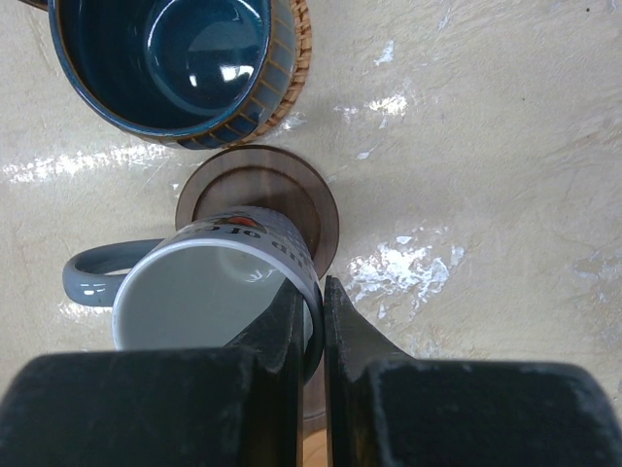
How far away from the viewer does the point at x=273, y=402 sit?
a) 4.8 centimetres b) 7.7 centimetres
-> a) 4.8 centimetres
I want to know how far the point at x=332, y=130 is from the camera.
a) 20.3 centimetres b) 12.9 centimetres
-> a) 20.3 centimetres
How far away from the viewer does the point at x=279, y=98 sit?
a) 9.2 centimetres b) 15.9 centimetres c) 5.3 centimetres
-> b) 15.9 centimetres
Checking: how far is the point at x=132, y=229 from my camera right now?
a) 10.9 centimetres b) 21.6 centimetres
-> b) 21.6 centimetres
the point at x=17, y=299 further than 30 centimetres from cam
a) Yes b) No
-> b) No
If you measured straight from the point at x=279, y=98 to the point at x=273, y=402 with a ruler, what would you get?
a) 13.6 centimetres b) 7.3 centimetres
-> a) 13.6 centimetres
